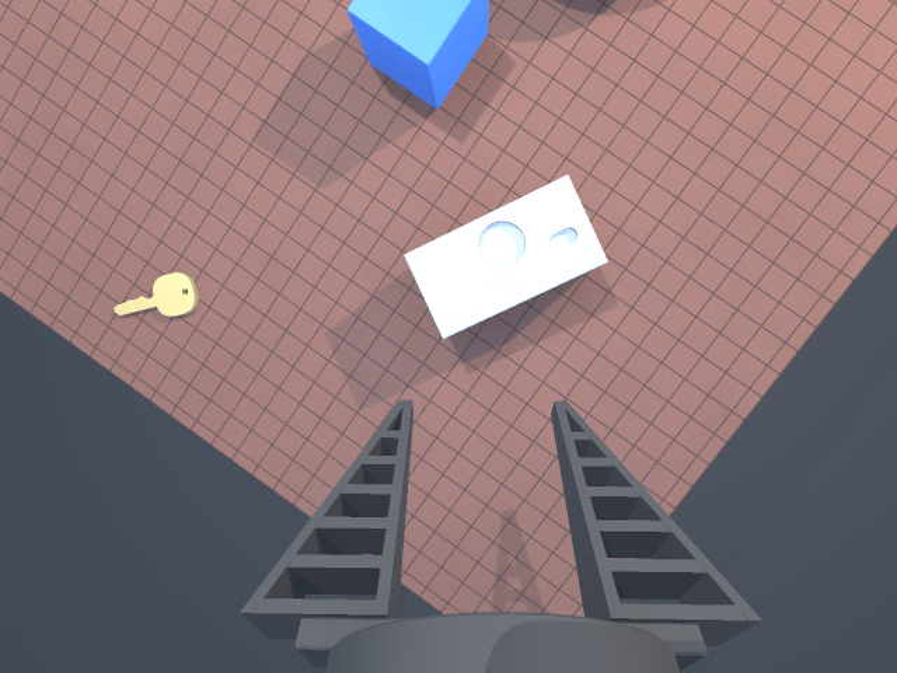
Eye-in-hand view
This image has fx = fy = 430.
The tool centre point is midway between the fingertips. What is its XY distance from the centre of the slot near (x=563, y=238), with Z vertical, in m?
0.08 meters
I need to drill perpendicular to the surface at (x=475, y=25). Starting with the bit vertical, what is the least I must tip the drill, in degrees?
90 degrees
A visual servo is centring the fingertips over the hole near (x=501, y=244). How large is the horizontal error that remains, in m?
0.07 meters
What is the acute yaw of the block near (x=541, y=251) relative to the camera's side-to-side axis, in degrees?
25 degrees
